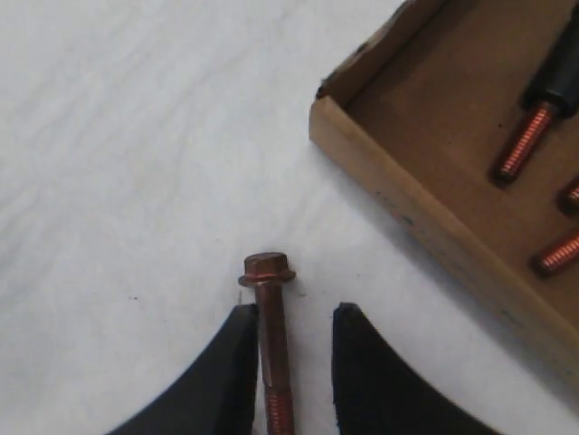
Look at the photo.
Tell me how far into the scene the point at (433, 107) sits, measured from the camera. around 173 mm
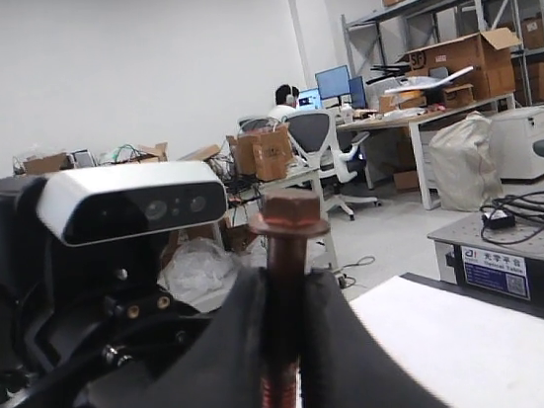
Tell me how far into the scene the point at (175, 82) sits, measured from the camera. around 4423 mm
